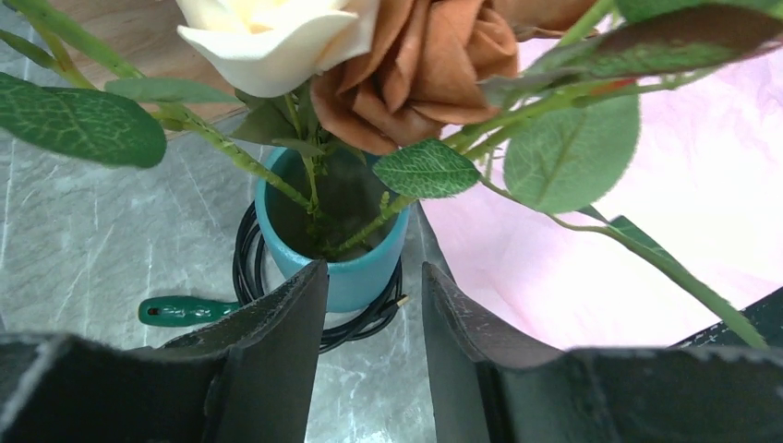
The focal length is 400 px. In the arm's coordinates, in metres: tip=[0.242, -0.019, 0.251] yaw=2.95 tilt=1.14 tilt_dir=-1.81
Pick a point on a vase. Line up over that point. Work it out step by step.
Vase: at (370, 267)
Going straight down, the gripper lands at: (361, 299)
Gap right in the picture ≈ 0.001 m
Gap up in the picture ≈ 0.006 m
Picture right, in the arm's axes = (cos(yaw), sin(yaw)) = (cos(2.95), sin(2.95)) = (-0.982, 0.190)
Picture up, in the arm's axes = (-sin(yaw), cos(yaw)) = (-0.190, -0.982)
Move = gap right · picture right + gap up · picture up = 0.001 · (-0.982, 0.190) + 0.006 · (-0.190, -0.982) = (-0.002, -0.006) m
Goal = tip + move = (0.242, -0.019) + (-0.002, -0.006) = (0.240, -0.025) m
Distance to move = √((-0.002)² + (-0.006)²) = 0.006 m
Lined up to begin with (within 0.02 m)? 0.006 < 0.02, so yes
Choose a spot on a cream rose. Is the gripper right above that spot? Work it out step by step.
Cream rose: at (270, 41)
Going straight down, the gripper lands at: (361, 299)
Gap right in the picture ≈ -0.023 m
Gap up in the picture ≈ 0.026 m
Picture right, in the arm's axes = (cos(yaw), sin(yaw)) = (cos(2.95), sin(2.95)) = (-0.982, 0.190)
Picture up, in the arm's axes = (-sin(yaw), cos(yaw)) = (-0.190, -0.982)
Move = gap right · picture right + gap up · picture up = -0.023 · (-0.982, 0.190) + 0.026 · (-0.190, -0.982) = (0.018, -0.030) m
Goal = tip + move = (0.242, -0.019) + (0.018, -0.030) = (0.260, -0.049) m
Distance to move = √(0.018² + (-0.030)²) = 0.035 m
Lined up (within 0.02 m)? 0.035 ≥ 0.02, so no
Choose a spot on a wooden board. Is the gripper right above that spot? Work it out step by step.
Wooden board: at (134, 23)
Going straight down, the gripper lands at: (361, 299)
Gap right in the picture ≈ -0.239 m
Gap up in the picture ≈ 0.276 m
Picture right, in the arm's axes = (cos(yaw), sin(yaw)) = (cos(2.95), sin(2.95)) = (-0.982, 0.190)
Picture up, in the arm's axes = (-sin(yaw), cos(yaw)) = (-0.190, -0.982)
Move = gap right · picture right + gap up · picture up = -0.239 · (-0.982, 0.190) + 0.276 · (-0.190, -0.982) = (0.182, -0.316) m
Goal = tip + move = (0.242, -0.019) + (0.182, -0.316) = (0.424, -0.335) m
Distance to move = √(0.182² + (-0.316)²) = 0.365 m
Lined up (within 0.02 m)? 0.365 ≥ 0.02, so no
